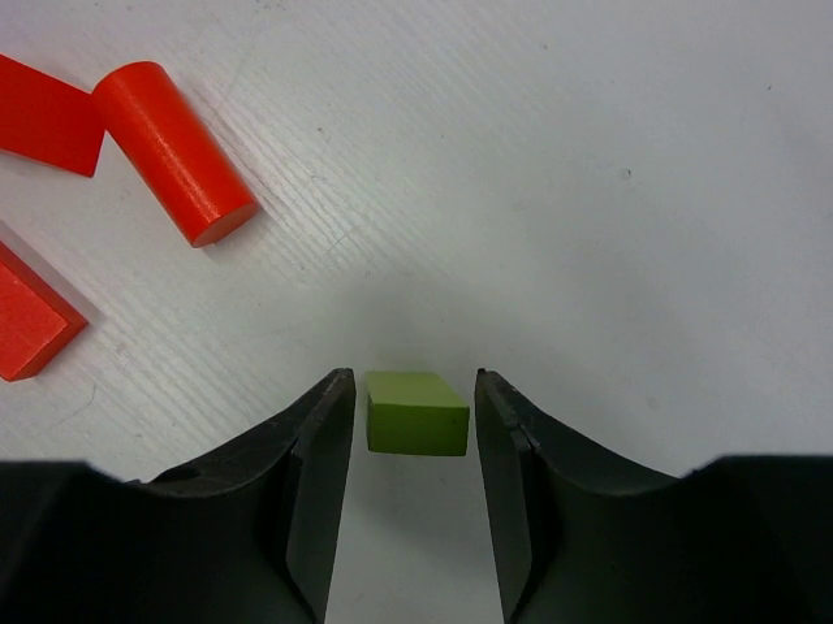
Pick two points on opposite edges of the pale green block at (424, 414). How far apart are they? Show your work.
Physical size ≈ 2.5 cm
Edges: (367, 414), (469, 414)
Apparent size = 469 - 367 = 102 px
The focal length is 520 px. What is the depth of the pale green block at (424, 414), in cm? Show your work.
Depth = focal length × physical size / apparent size = 520 × 2.5 / 102 = 12.7 cm
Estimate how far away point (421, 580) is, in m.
0.179
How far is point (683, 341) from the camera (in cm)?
18.8
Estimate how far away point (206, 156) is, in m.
0.148
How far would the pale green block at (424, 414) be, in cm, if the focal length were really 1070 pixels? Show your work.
Depth = focal length × physical size / apparent size = 1070 × 2.5 / 102 = 26.2 cm
